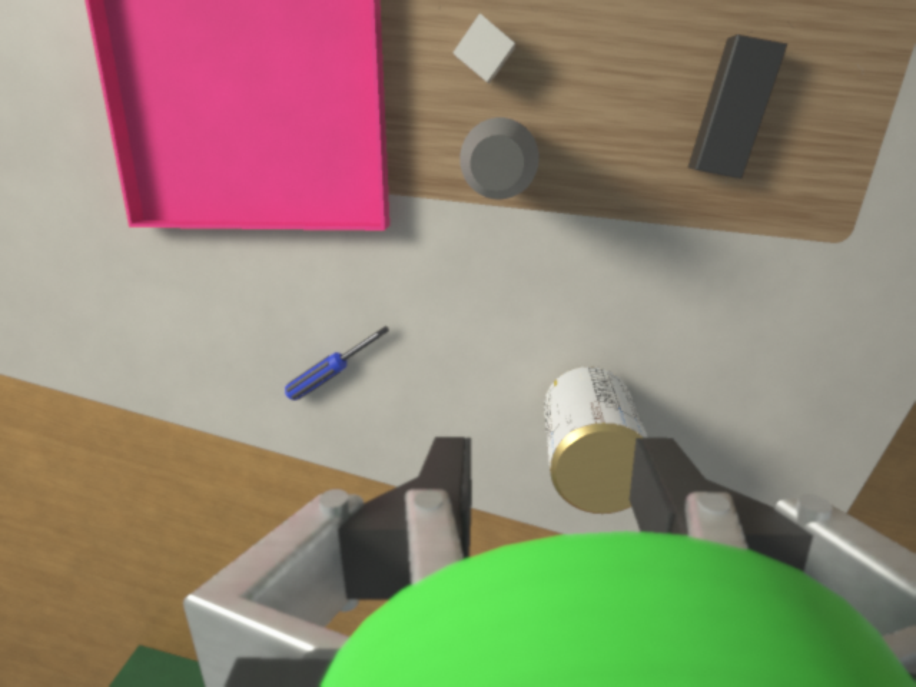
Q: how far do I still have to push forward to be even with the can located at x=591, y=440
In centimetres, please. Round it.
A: 25 centimetres
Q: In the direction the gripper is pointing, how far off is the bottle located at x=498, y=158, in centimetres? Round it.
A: 25 centimetres
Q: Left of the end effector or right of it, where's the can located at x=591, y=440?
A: right
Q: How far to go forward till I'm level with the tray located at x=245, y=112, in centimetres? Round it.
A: 38 centimetres
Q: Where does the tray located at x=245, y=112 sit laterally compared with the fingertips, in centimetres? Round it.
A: left 20 centimetres
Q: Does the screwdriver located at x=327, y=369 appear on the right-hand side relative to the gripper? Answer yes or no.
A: no
